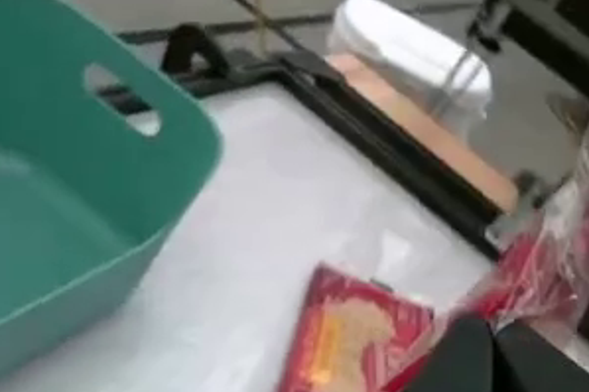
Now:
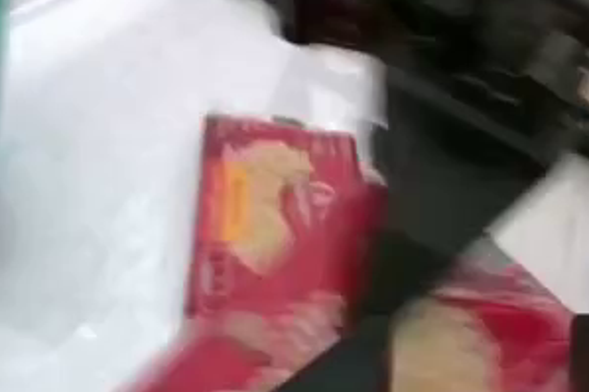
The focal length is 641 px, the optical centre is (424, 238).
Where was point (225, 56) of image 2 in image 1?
[342, 214]
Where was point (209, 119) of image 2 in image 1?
[318, 268]
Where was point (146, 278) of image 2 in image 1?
out of view
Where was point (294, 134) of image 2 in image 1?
[385, 298]
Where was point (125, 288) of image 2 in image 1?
out of view
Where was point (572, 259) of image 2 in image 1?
out of view
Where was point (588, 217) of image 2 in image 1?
out of view
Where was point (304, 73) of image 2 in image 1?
[402, 244]
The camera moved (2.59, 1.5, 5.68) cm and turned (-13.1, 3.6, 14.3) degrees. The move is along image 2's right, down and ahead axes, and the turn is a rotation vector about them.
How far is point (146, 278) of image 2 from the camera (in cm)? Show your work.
In image 1: out of view, so can't triangulate
Estimated depth ≈ 33.8 cm
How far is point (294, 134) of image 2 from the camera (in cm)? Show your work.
In image 1: (385, 298)
Lens distortion: small
Corrected for the turn = (385, 298) rotated by (13.1, -3.6, -14.3) degrees = (342, 165)
Shift in x = 342 − 294 = 48 px
Pixels from centre = 342 − 424 = -82 px
Depth = (focal length × move right − pixels from centre × move ahead) / shift = (641 × 2.59 − (-82) × 5.68) / 48 = (1660.19 − (-465.76)) / 48 = 2125.95 / 48 = 44.3 cm
